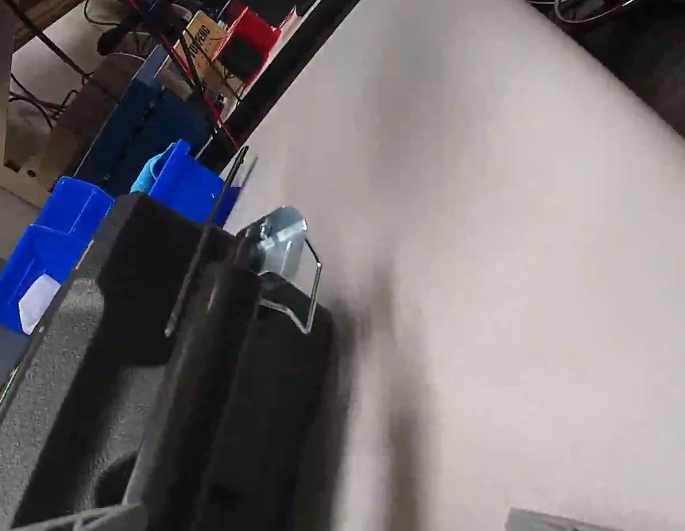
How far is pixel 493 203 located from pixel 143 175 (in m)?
0.494

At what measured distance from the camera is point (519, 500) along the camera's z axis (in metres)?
0.140

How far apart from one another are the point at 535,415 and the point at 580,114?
12.1 cm

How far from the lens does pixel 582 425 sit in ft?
0.456

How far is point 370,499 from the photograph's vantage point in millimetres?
182

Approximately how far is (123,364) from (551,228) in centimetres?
15.2

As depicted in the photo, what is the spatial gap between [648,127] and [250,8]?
79.7 centimetres

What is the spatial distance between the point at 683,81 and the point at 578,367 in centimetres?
160.6

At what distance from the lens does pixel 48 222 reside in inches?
25.24

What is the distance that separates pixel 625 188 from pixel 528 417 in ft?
0.258

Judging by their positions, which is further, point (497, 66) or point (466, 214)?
point (497, 66)

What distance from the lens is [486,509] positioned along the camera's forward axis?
14.5cm

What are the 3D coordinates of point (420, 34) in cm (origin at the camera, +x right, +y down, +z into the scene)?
(5.4, -16.0, 40.5)

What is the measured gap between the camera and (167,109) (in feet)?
2.907

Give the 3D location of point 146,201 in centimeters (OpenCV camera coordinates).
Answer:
(-7.7, -2.7, 22.6)

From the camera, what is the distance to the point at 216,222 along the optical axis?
1.866ft

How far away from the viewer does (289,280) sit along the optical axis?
21.5 cm

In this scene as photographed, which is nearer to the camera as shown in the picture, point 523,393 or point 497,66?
point 523,393

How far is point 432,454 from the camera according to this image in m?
0.173

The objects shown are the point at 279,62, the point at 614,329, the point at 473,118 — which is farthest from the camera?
the point at 279,62

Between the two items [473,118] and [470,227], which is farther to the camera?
[473,118]

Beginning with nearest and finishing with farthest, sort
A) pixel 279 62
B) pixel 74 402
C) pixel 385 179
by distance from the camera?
1. pixel 74 402
2. pixel 385 179
3. pixel 279 62

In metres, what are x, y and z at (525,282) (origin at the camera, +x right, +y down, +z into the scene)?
(0.060, 0.005, 0.187)
